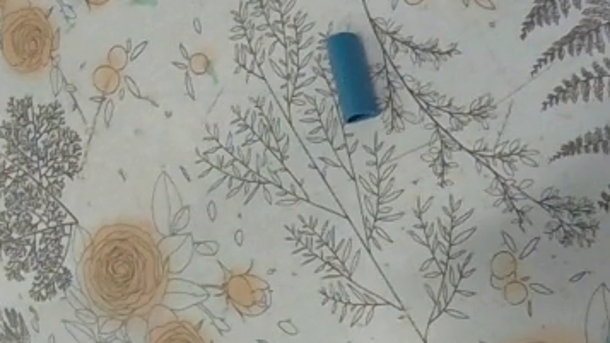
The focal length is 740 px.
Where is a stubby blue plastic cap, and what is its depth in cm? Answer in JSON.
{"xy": [344, 45], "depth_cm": 26.2}
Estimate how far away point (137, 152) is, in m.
0.296
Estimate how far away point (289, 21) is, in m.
0.275
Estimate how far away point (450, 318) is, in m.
0.266
